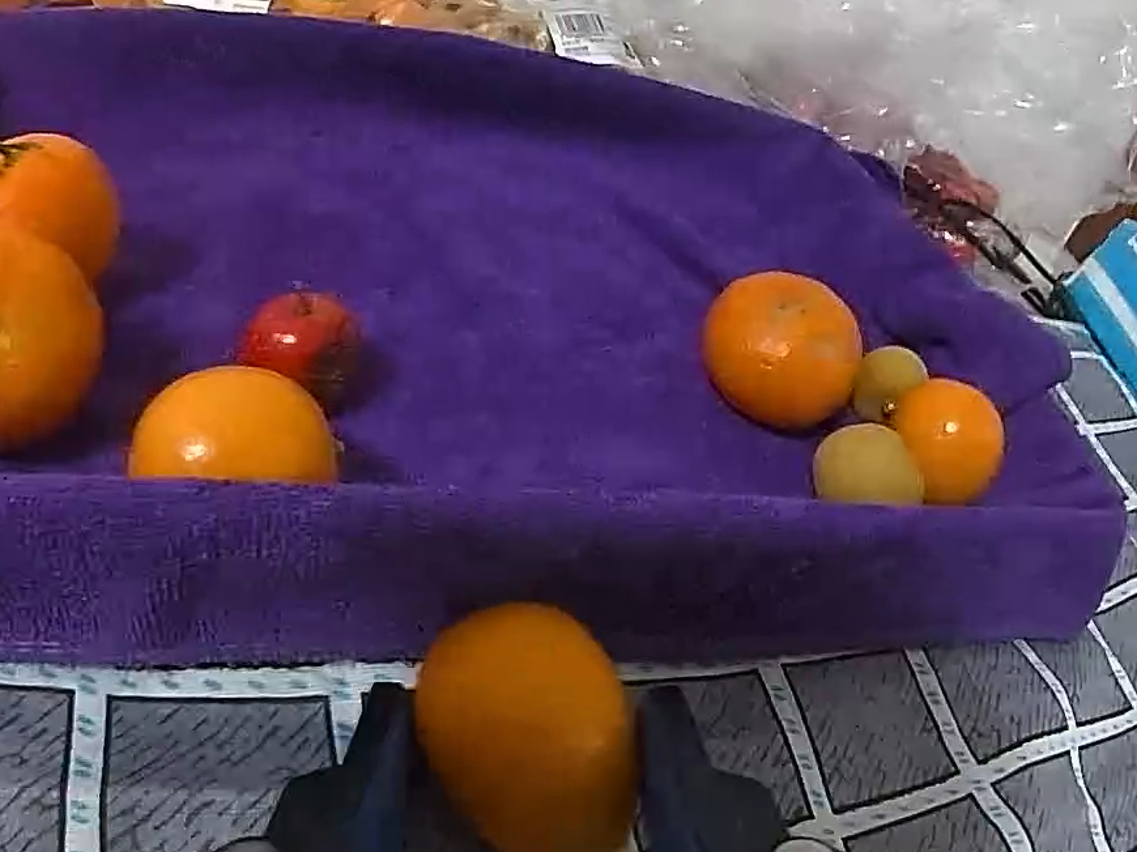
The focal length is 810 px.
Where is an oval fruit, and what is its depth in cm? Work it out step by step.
Pixel: (523, 702)
Endpoints: (444, 786), (626, 695)
Apparent span = √((626 - 444)² + (786 - 695)²) = 203 px
True span ≈ 2.9 cm
Depth = focal length · true span / apparent span = 810 · 2.9 / 203 = 11.6 cm
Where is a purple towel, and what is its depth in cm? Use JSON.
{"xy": [529, 230], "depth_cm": 22.7}
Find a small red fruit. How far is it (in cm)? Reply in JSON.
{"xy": [305, 336], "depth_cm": 14.6}
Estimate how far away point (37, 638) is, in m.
0.106
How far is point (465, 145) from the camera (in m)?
0.253
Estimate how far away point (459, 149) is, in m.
0.250
